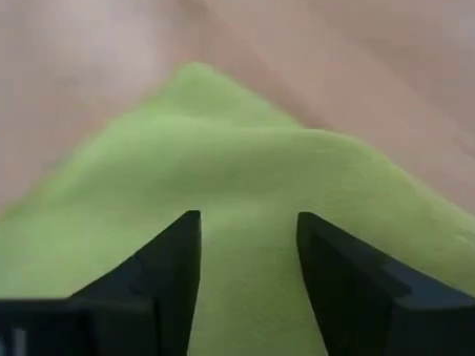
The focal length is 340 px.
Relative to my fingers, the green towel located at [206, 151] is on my left.
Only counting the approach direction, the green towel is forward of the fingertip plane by 4.0 centimetres.
